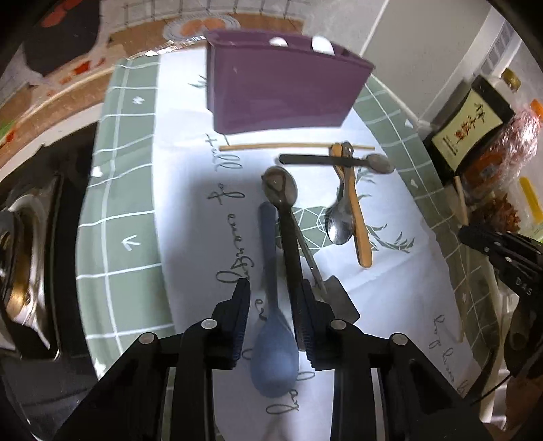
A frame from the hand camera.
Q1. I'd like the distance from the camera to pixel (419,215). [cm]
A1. about 22.2 cm

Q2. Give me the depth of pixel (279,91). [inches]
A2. about 6.9 in

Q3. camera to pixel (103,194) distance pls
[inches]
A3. about 5.7 in

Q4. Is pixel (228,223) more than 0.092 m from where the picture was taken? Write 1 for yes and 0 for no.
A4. 1

